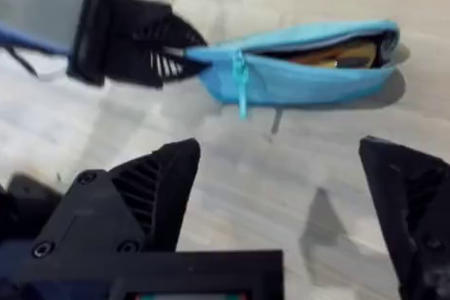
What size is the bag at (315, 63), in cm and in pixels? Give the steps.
True size ≈ 21.1 cm
Endpoints: (202, 82), (391, 52)
Size in the image = √((391 − 202)² + (82 − 52)²) = 191 px
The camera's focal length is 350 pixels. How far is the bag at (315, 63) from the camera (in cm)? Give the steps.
Depth = focal length × true size / size in the image = 350 × 21.1 / 191 = 38.7 cm
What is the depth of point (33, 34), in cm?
29.6
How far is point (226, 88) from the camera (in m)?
0.411
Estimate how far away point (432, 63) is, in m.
0.372
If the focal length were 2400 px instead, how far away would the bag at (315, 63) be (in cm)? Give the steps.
Depth = focal length × true size / size in the image = 2400 × 21.1 / 191 = 265.1 cm
